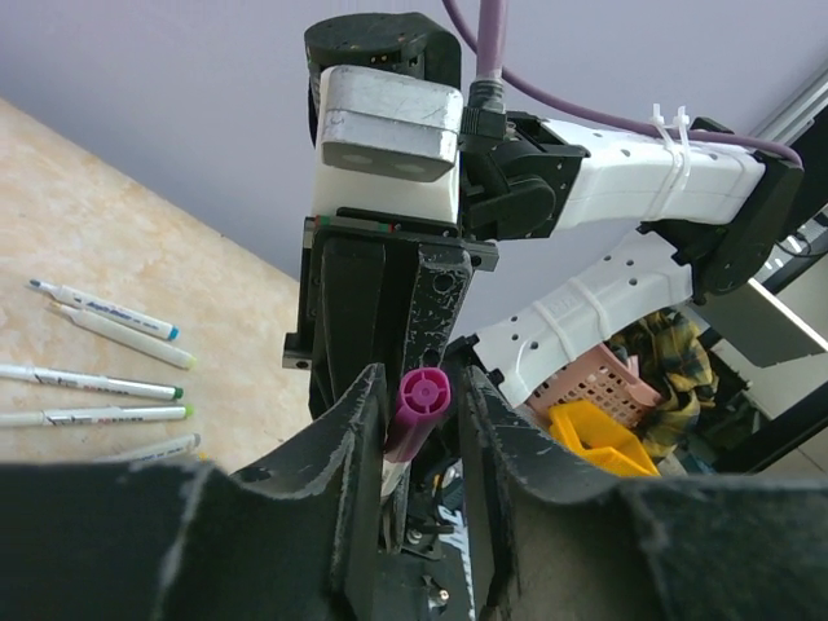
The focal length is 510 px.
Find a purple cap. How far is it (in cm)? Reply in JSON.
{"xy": [423, 397], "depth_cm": 12.0}
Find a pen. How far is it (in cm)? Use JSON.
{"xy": [70, 296], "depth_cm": 39.0}
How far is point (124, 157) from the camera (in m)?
0.61
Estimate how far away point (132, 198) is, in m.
0.56
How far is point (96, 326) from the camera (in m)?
0.39
